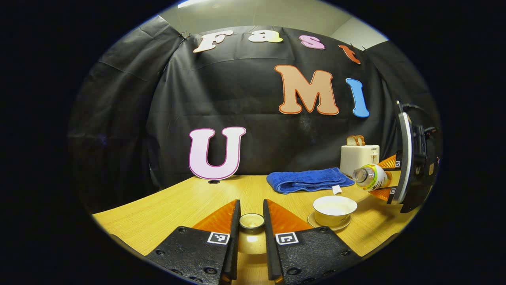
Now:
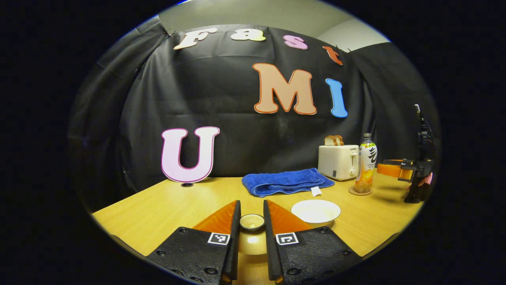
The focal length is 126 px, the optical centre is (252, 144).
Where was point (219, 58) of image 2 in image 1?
[240, 61]
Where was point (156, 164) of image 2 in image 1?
[184, 162]
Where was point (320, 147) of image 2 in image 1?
[342, 147]
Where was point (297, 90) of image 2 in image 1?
[319, 91]
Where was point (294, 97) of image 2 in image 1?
[316, 98]
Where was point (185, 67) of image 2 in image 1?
[209, 70]
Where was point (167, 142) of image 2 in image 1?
[195, 142]
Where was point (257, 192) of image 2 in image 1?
[282, 189]
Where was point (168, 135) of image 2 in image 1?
[195, 135]
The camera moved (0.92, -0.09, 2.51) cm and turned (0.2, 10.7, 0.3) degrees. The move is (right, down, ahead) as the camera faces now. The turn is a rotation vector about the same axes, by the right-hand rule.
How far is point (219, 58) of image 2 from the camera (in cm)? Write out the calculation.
Match in image 1: (240, 61)
Lens distortion: too large to triangulate
Estimated depth ~ 53.3 cm
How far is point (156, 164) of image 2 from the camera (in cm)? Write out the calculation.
Match in image 1: (184, 162)
Lens distortion: too large to triangulate
Estimated depth ~ 46.7 cm
